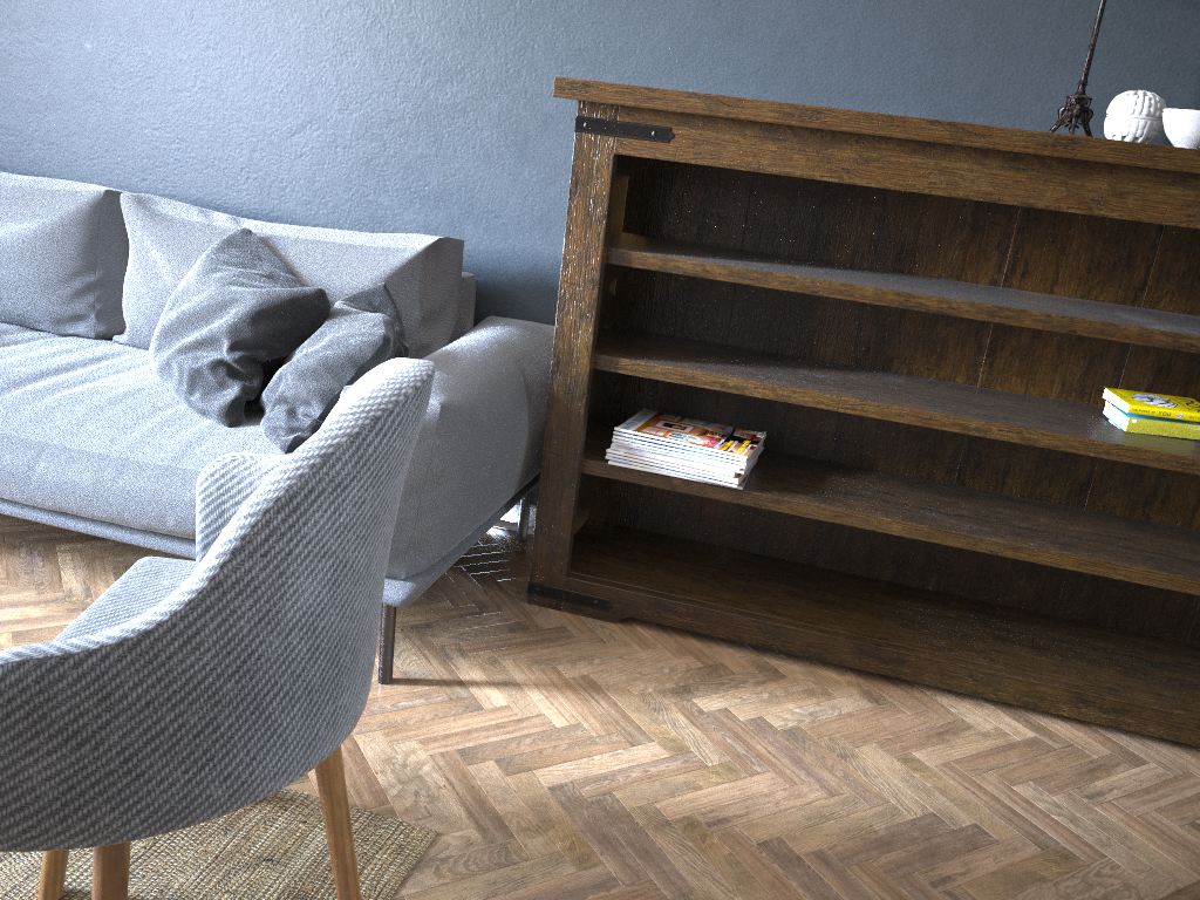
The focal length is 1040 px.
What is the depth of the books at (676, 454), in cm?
238.3
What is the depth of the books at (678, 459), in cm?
238.8
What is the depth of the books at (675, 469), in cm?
239.6
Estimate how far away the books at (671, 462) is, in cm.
239.6
